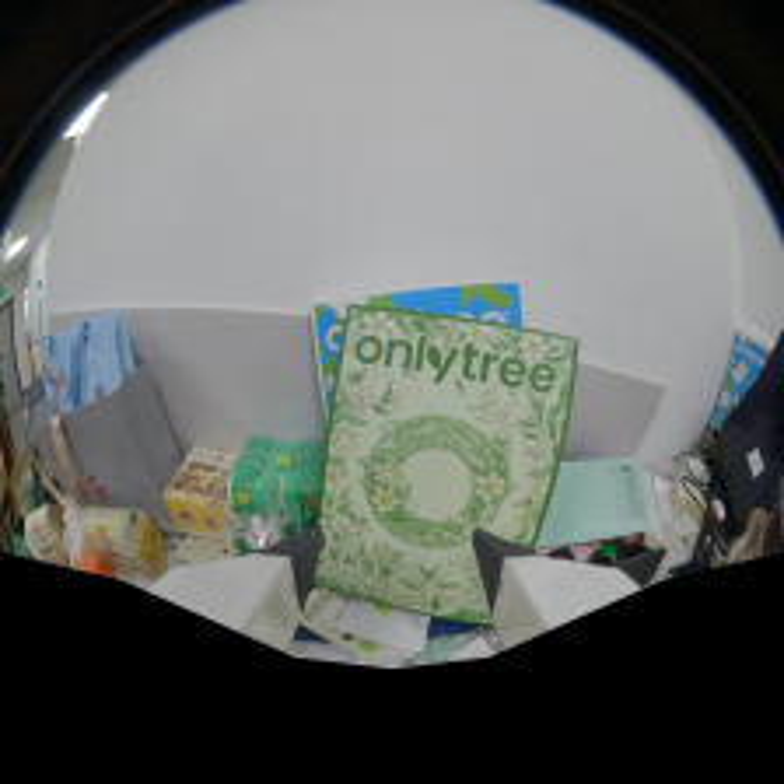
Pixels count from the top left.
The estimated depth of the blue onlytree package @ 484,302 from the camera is 245 mm.
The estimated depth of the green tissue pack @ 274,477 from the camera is 312 mm.
